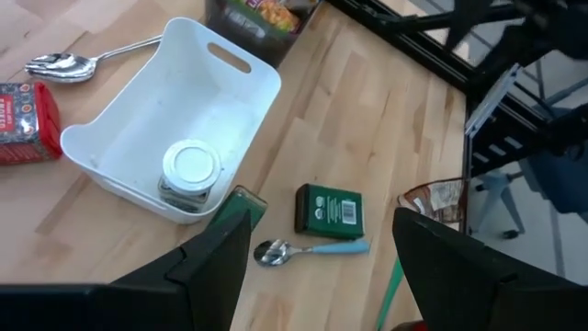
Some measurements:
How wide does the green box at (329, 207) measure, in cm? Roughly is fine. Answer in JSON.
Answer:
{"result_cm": 6}
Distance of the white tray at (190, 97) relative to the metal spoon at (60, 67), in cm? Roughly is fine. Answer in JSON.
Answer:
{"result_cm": 13}
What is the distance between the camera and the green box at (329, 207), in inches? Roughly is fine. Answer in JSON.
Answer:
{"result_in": 14}
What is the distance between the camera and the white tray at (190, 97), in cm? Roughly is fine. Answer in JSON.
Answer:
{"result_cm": 38}
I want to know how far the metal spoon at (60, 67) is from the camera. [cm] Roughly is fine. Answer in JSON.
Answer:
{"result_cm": 31}
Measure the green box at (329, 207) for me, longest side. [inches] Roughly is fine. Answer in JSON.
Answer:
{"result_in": 3}
